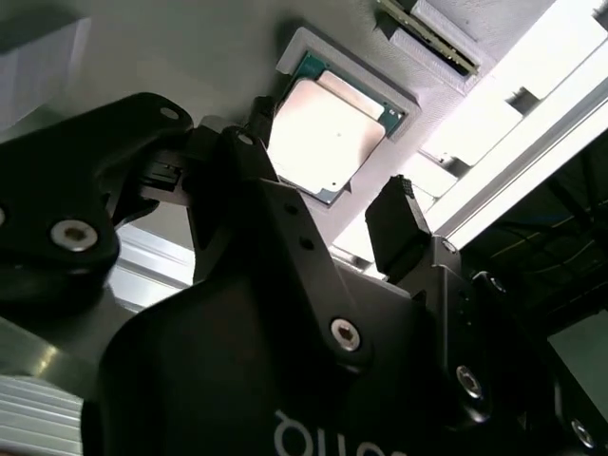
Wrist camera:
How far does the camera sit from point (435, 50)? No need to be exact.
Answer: Looks like 5in.
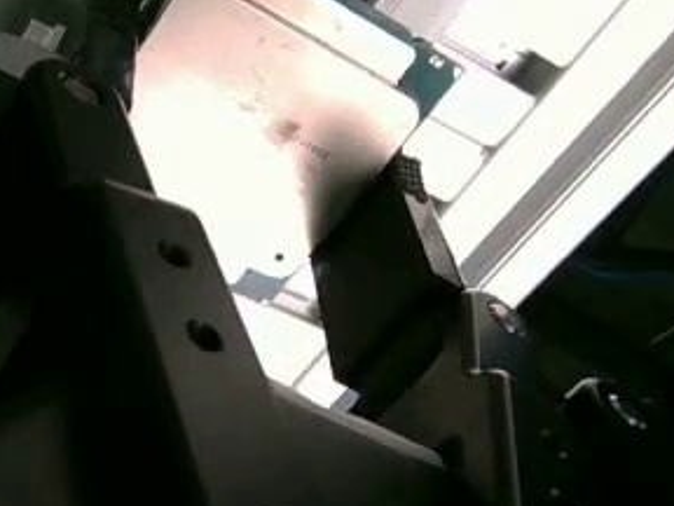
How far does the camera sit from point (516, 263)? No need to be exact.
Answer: Looks like 10in.
